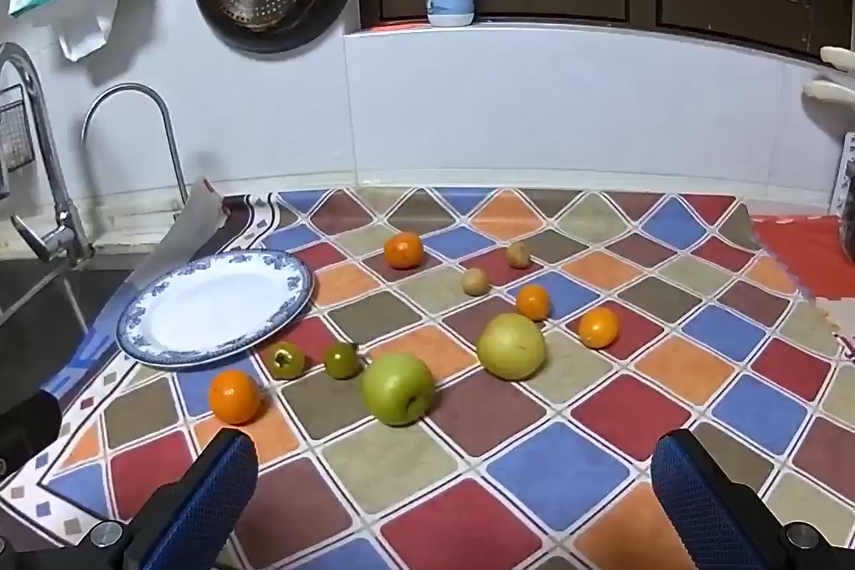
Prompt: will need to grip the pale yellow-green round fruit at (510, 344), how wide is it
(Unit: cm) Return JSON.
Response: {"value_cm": 4.9}

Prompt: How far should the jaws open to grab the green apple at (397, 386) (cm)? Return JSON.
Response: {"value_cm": 4.8}

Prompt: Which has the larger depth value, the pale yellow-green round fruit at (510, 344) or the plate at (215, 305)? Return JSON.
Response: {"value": "plate"}

